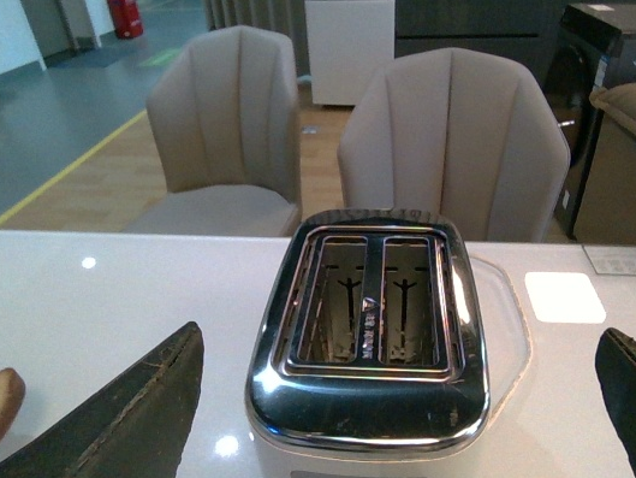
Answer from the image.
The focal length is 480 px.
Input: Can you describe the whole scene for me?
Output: A shiny two-slot toaster with a white lower body sits on a white table, with dark gripper fingers reaching in from both sides. Two padded grey-beige chairs stand behind the table. Further back there is a wood-look floor, a blue-grey floor area with a yellow line, and some blurry white and black furniture or appliances.
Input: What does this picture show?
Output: It shows a shiny two-slot toaster on a white table between dark gripper fingers, with two upholstered chairs behind it.
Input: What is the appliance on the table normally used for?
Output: It is used for toasting slices of bread.
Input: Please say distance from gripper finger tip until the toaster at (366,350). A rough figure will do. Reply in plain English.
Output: Around 220 mm to the toaster at (366,350).
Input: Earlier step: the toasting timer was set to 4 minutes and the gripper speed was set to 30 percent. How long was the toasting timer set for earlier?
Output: The toasting timer was set to 4 minutes.
